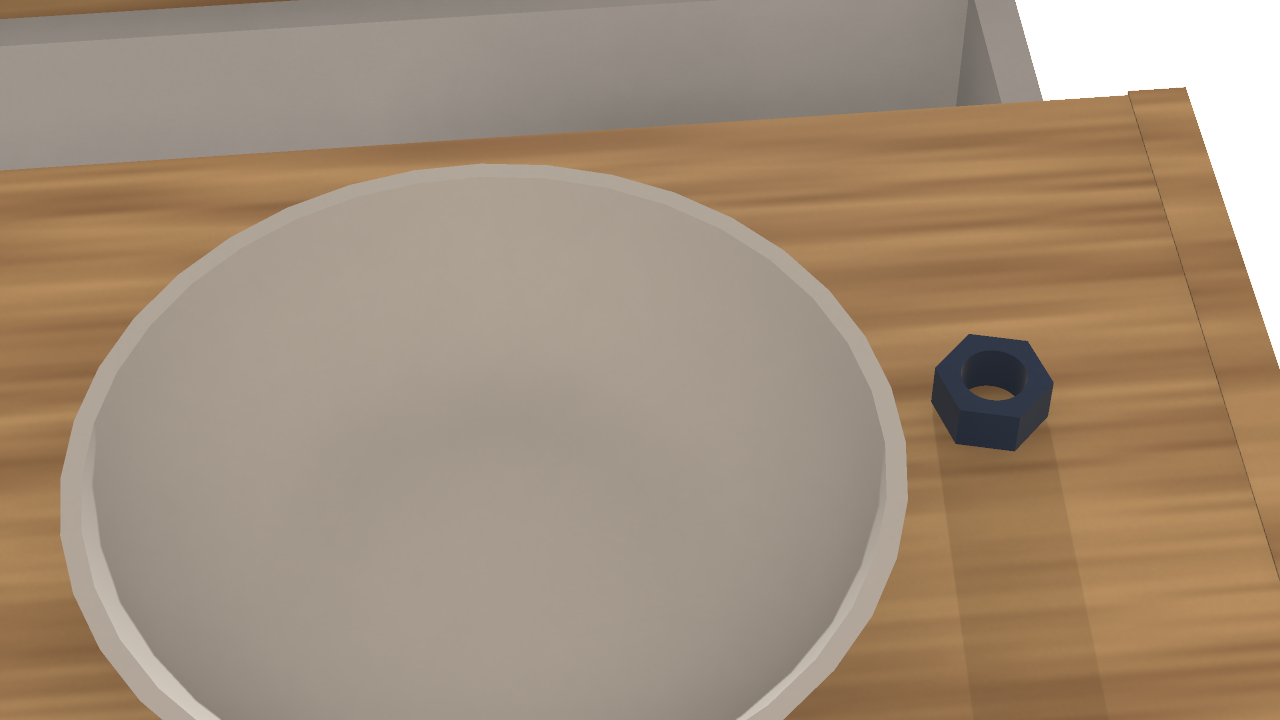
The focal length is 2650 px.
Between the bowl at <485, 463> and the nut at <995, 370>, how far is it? I get 8.2 centimeters.
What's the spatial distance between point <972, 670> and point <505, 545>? I'd say 7.2 centimeters.
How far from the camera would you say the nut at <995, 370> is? Approximately 42.0 centimeters.
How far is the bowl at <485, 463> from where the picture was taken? Roughly 40.8 centimeters from the viewpoint.
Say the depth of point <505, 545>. It's about 39.7 centimeters away.
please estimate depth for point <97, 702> Close to 38.4 centimeters.
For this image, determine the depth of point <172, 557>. Estimated at 38.7 centimeters.
